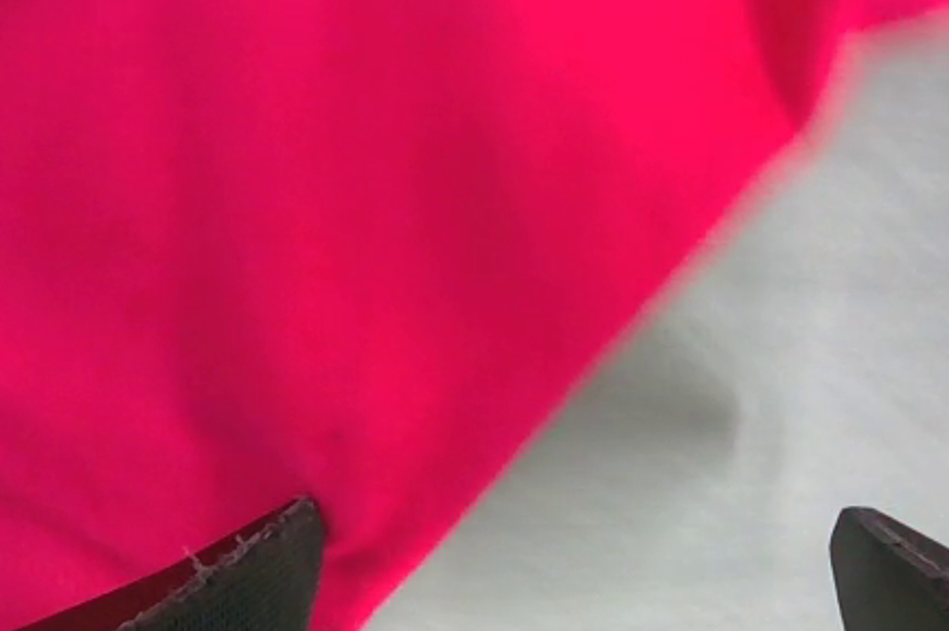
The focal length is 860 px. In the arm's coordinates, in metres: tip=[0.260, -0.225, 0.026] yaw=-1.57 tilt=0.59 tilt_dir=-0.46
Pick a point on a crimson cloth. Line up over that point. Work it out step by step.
Crimson cloth: at (290, 189)
Where the gripper would land: (557, 488)
Gap right in the image ≈ -0.043 m
Gap up in the image ≈ 0.057 m
Image right, in the arm's axes = (cos(yaw), sin(yaw)) = (cos(-1.57), sin(-1.57)) = (0.001, -1.000)
Image up, in the arm's axes = (-sin(yaw), cos(yaw)) = (1.000, 0.001)
Move = gap right · image right + gap up · image up = -0.043 · (0.001, -1.000) + 0.057 · (1.000, 0.001) = (0.057, 0.043) m
Goal = tip + move = (0.260, -0.225) + (0.057, 0.043) = (0.317, -0.182) m
Distance to move = √(0.057² + 0.043²) = 0.071 m
Lined up already (within 0.02 m)? 0.071 ≥ 0.02, so no
